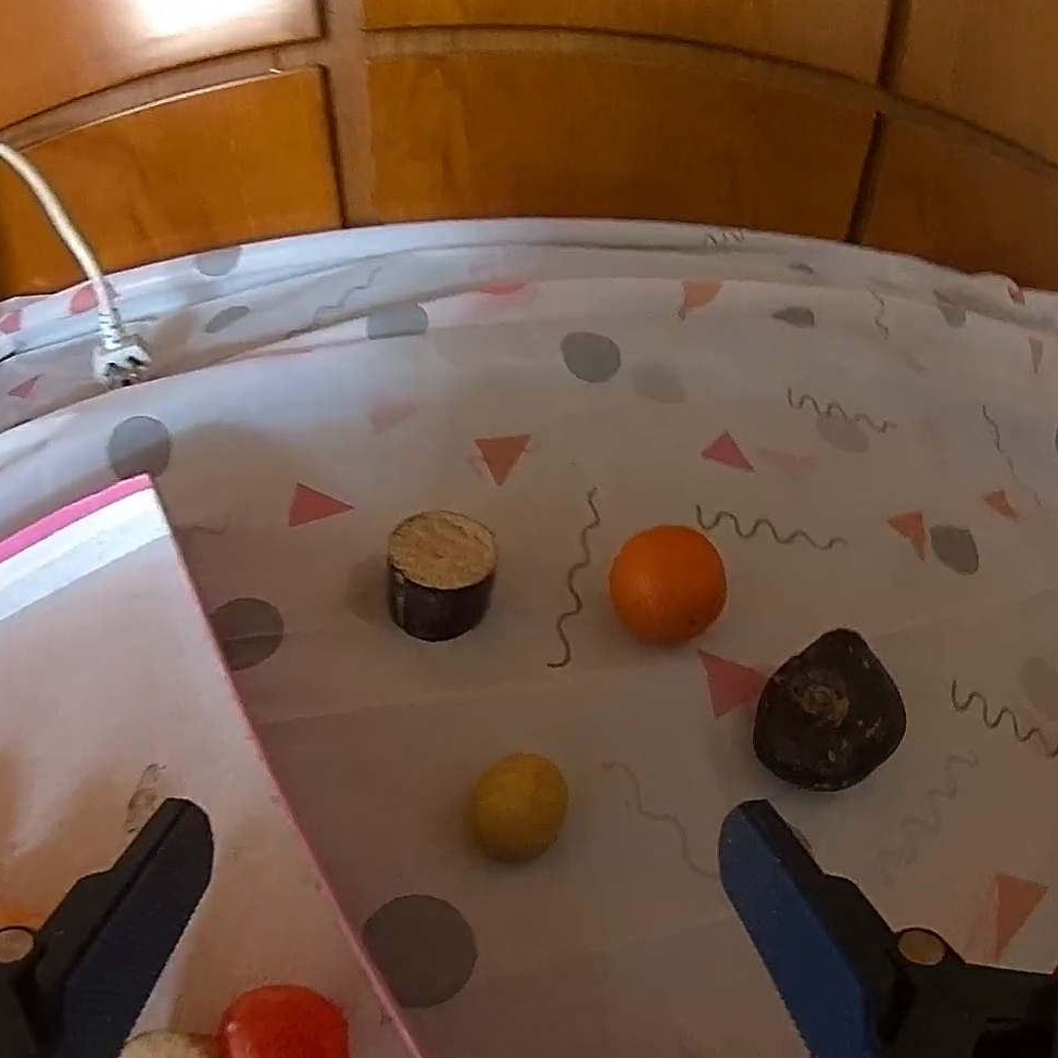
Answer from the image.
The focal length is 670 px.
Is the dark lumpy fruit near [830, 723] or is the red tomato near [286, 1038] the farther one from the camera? The dark lumpy fruit
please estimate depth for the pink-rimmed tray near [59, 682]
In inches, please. 8.1in
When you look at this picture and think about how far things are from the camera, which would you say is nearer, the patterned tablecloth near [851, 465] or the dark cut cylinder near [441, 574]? The dark cut cylinder
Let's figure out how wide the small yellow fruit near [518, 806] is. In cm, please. 2.7cm
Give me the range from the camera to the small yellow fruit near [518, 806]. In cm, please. 16.7cm
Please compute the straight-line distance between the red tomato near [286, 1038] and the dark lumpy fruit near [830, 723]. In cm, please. 16.9cm
